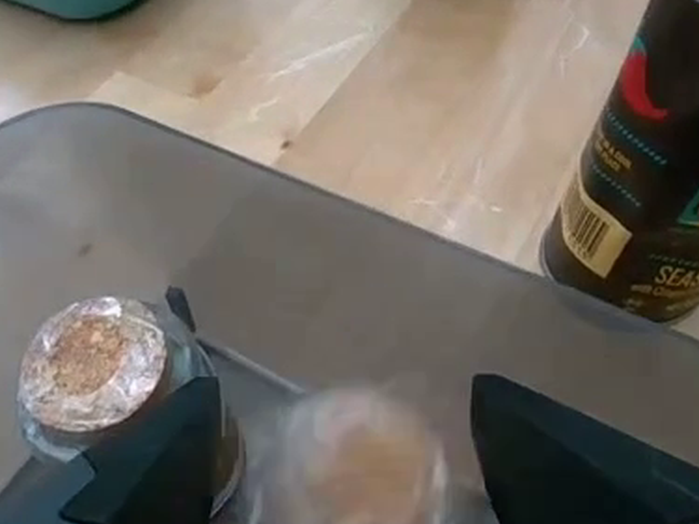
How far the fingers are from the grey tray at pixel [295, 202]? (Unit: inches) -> Around 4.7 inches to the grey tray at pixel [295, 202].
